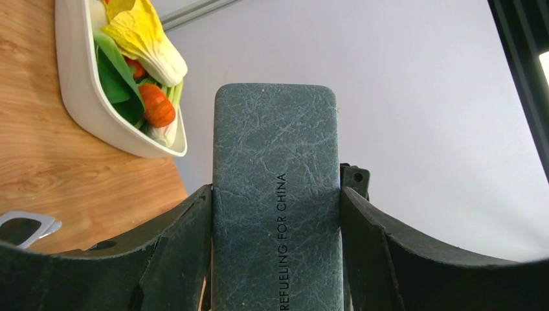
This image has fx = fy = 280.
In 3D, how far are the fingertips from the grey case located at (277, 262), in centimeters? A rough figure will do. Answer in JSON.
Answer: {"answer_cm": 4}
